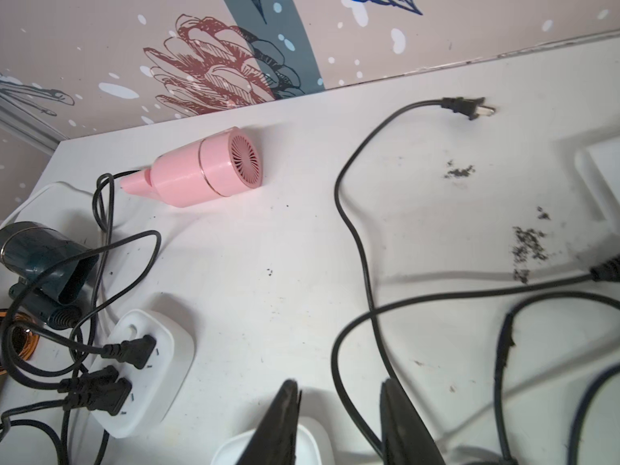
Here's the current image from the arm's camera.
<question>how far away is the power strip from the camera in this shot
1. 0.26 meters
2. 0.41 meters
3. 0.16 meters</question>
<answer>1. 0.26 meters</answer>
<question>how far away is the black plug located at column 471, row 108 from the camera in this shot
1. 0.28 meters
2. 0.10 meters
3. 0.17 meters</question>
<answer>1. 0.28 meters</answer>
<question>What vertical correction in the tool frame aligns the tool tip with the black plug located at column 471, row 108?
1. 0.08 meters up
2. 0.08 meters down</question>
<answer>1. 0.08 meters up</answer>
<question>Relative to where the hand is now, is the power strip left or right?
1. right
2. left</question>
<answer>2. left</answer>
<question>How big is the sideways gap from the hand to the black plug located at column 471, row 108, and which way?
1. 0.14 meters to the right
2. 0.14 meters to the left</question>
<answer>1. 0.14 meters to the right</answer>
